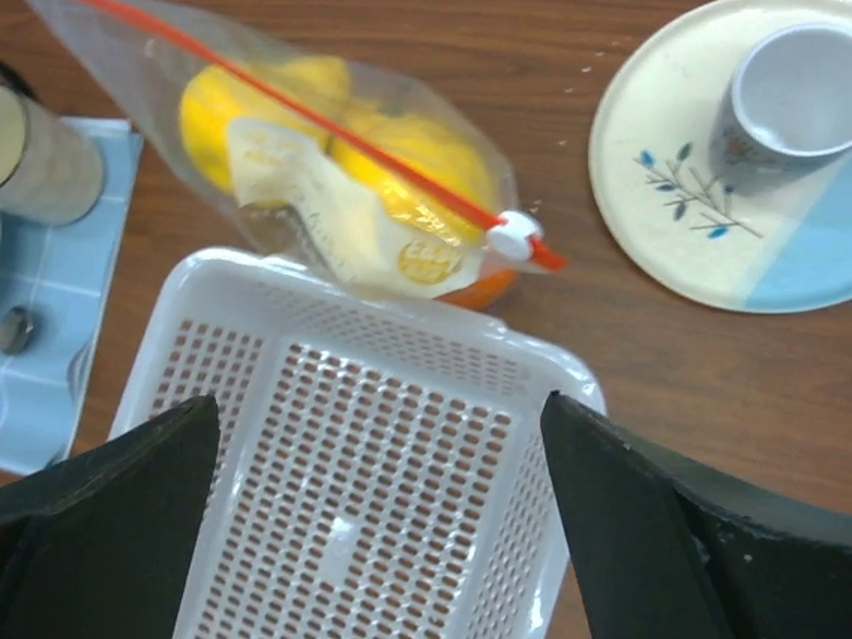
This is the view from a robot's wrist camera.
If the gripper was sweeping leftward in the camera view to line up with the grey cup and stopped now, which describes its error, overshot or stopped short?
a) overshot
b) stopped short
a) overshot
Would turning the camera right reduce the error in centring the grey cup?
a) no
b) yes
b) yes
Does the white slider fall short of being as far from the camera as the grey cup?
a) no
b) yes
b) yes
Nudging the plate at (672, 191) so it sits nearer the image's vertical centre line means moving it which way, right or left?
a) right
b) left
b) left
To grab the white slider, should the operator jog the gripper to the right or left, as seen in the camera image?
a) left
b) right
b) right
